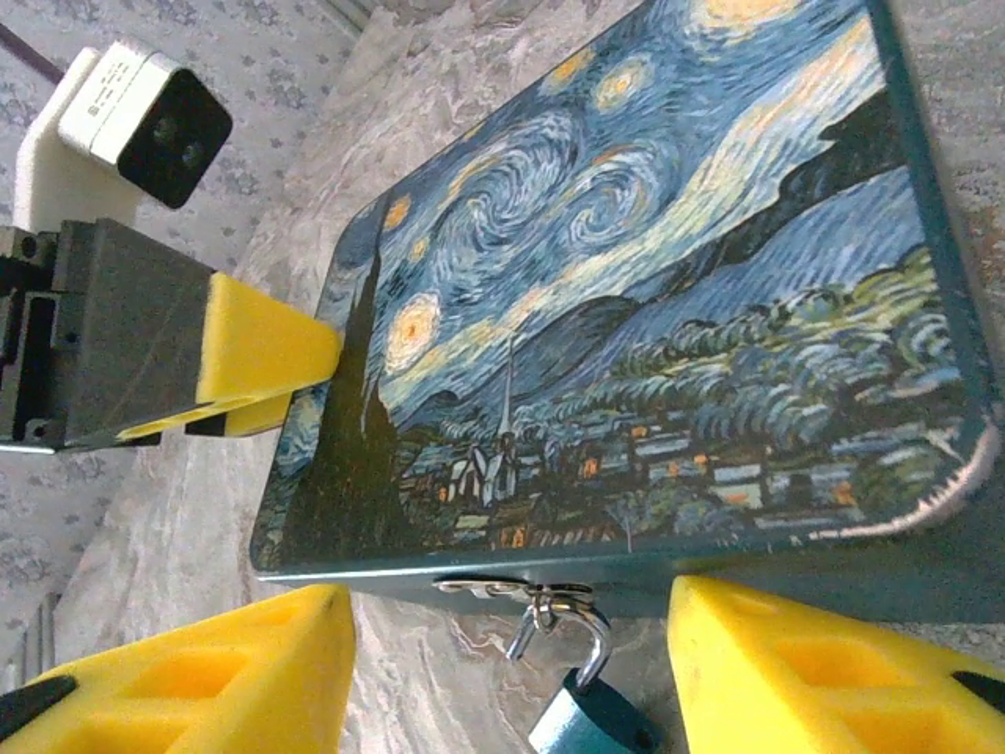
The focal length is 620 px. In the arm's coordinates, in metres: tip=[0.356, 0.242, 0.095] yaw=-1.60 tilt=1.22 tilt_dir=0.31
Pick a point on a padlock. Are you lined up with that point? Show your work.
Padlock: at (594, 728)
Going straight down, the gripper lands at: (528, 615)
Error right in the image ≈ -0.025 m, ignoring height (the point only appears right of the landing spot because of the viewpoint)
Error up in the image ≈ -0.009 m
Image right, in the arm's axes = (cos(yaw), sin(yaw)) = (cos(-1.60), sin(-1.60)) = (-0.029, -1.000)
Image up, in the arm's axes = (-sin(yaw), cos(yaw)) = (1.000, -0.029)
Move = error right * image right + error up * image up = -0.025 * (-0.029, -1.000) + (-0.009) * (1.000, -0.029) = (-0.008, 0.025) m
Goal = tip + move = (0.356, 0.242) + (-0.008, 0.025) = (0.348, 0.267) m
Distance to move = sqrt((-0.008)^2 + 0.025^2) = 0.026 m
Lined up (within 0.02 m)? 0.026 >= 0.02, so no
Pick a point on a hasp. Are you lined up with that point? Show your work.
Hasp: at (511, 592)
Going straight down, the gripper lands at: (528, 615)
Error right in the image ≈ -0.016 m
Error up in the image ≈ 0.011 m
Image right, in the arm's axes = (cos(yaw), sin(yaw)) = (cos(-1.60), sin(-1.60)) = (-0.029, -1.000)
Image up, in the arm's axes = (-sin(yaw), cos(yaw)) = (1.000, -0.029)
Move = error right * image right + error up * image up = -0.016 * (-0.029, -1.000) + 0.011 * (1.000, -0.029) = (0.011, 0.016) m
Goal = tip + move = (0.356, 0.242) + (0.011, 0.016) = (0.367, 0.258) m
Distance to move = sqrt(0.011^2 + 0.016^2) = 0.019 m
Lined up (within 0.02 m)? 0.019 < 0.02, so yes
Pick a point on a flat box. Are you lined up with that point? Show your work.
Flat box: at (658, 300)
Going straight down, the gripper lands at: (528, 615)
Error right in the image ≈ 0.034 m
Error up in the image ≈ 0.043 m
Image right, in the arm's axes = (cos(yaw), sin(yaw)) = (cos(-1.60), sin(-1.60)) = (-0.029, -1.000)
Image up, in the arm's axes = (-sin(yaw), cos(yaw)) = (1.000, -0.029)
Move = error right * image right + error up * image up = 0.034 * (-0.029, -1.000) + 0.043 * (1.000, -0.029) = (0.042, -0.035) m
Goal = tip + move = (0.356, 0.242) + (0.042, -0.035) = (0.398, 0.207) m
Distance to move = sqrt(0.042^2 + (-0.035)^2) = 0.055 m
Lined up (within 0.02 m)? 0.055 >= 0.02, so no
